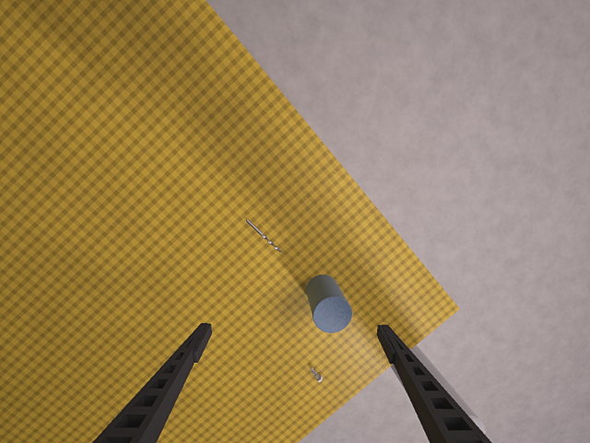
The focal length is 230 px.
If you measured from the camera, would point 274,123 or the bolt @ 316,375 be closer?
point 274,123
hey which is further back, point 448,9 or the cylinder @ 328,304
point 448,9
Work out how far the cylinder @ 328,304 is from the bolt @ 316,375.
about 17.9 cm
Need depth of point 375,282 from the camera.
about 38.1 cm
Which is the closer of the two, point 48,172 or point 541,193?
point 48,172
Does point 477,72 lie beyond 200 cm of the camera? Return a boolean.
false
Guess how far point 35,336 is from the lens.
about 35.4 cm
